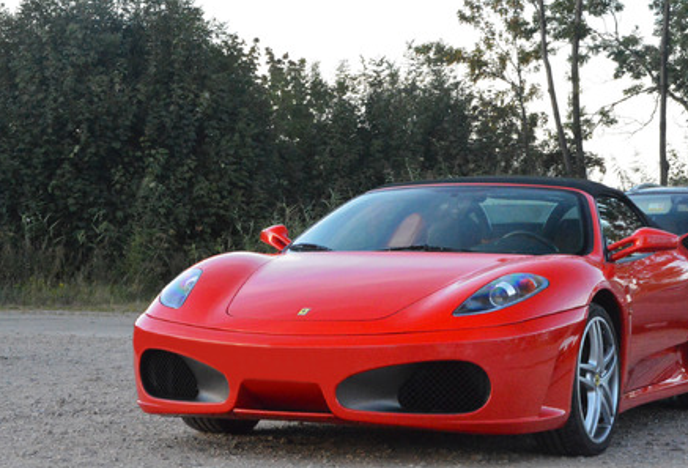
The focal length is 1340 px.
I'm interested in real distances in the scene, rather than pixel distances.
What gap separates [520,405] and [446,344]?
1.42 feet

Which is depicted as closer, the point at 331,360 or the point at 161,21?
the point at 331,360

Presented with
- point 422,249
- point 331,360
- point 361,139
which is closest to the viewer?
point 331,360

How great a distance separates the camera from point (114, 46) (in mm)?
23923

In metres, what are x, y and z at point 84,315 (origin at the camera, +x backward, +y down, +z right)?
(-16.61, 1.02, -3.23)

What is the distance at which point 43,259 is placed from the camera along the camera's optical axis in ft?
68.3

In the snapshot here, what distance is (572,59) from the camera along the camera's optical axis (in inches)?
1826

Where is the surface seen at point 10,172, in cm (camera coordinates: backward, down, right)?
(-2257, -104, -566)

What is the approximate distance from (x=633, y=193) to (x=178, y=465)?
634 cm

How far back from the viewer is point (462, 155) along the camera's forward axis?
31089 millimetres

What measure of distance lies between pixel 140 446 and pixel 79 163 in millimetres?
17337

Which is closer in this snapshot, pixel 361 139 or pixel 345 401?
pixel 345 401

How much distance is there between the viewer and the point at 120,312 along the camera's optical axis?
56.9ft

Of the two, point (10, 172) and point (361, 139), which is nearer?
point (10, 172)

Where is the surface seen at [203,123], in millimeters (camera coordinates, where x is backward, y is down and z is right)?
(-23844, -1969, -2503)

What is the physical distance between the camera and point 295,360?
575cm

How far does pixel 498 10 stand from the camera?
52261 millimetres

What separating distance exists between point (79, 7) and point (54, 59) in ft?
4.13

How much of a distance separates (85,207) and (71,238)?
0.59 m

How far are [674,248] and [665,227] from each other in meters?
3.30

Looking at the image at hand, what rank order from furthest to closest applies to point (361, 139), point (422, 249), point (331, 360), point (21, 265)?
point (361, 139), point (21, 265), point (422, 249), point (331, 360)

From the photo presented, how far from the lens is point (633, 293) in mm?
6791

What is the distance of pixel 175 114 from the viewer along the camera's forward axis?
2330cm
